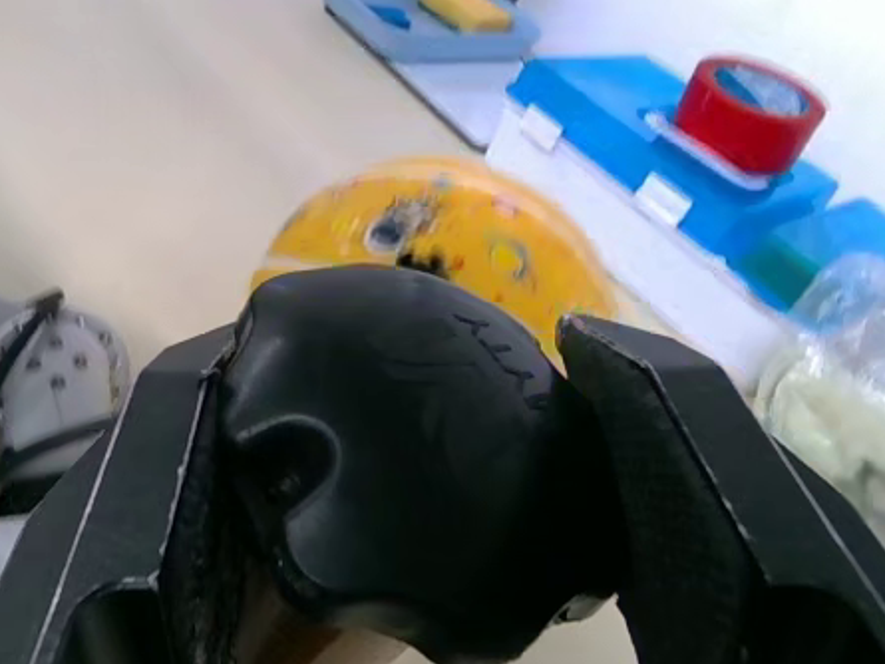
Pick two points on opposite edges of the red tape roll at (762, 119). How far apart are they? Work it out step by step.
Physical size ≈ 9.2 cm
Opposite edges: (693, 75), (803, 146)
Apparent size = √((803 − 693)² + (146 − 75)²) = 131 px
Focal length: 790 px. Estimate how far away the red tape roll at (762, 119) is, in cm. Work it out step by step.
Distance from the camera = focal length × physical size / apparent size = 790 × 9.2 / 131 = 55.5 cm
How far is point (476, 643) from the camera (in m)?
0.067
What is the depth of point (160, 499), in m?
0.061
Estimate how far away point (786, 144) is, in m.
0.545
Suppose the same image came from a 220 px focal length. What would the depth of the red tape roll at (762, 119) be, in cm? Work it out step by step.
Distance from the camera = focal length × physical size / apparent size = 220 × 9.2 / 131 = 15.5 cm
